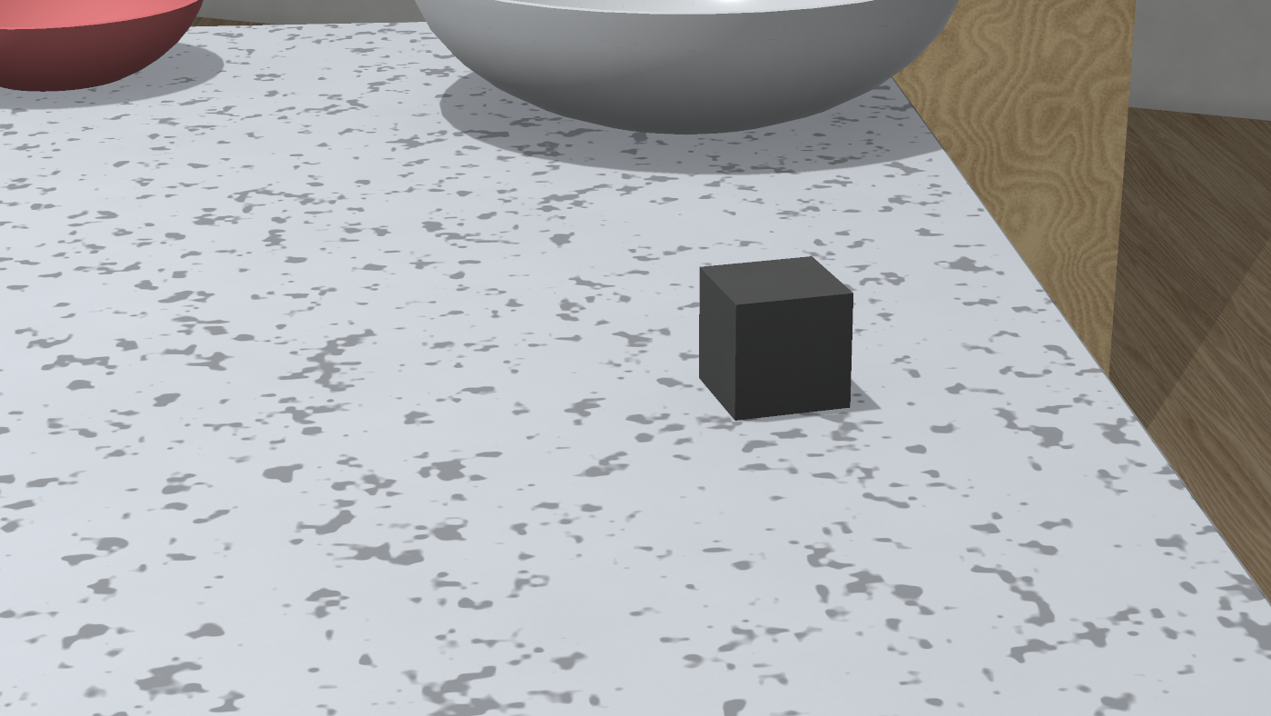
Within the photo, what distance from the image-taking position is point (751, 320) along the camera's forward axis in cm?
50.5

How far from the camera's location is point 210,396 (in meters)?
0.528

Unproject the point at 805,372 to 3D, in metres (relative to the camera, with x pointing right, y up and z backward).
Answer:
(0.039, -0.003, -0.513)

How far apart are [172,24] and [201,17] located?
14.153 feet

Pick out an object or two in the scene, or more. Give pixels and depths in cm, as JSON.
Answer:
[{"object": "bowl", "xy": [686, 55], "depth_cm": 68.3}]

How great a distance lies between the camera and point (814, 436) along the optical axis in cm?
50.3

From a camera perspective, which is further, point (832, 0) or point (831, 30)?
point (832, 0)

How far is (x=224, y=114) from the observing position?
77.1 centimetres

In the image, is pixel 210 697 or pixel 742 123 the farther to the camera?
pixel 742 123

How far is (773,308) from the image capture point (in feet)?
1.657

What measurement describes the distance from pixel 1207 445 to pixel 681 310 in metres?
2.229

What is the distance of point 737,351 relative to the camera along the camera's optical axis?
506 mm

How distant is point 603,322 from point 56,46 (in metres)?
0.290

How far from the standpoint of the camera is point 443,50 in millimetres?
860

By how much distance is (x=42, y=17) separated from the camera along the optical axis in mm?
858

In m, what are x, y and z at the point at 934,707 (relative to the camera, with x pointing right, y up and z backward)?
(0.052, -0.060, -0.390)

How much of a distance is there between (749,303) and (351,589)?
4.72 inches

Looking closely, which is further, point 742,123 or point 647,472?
point 742,123
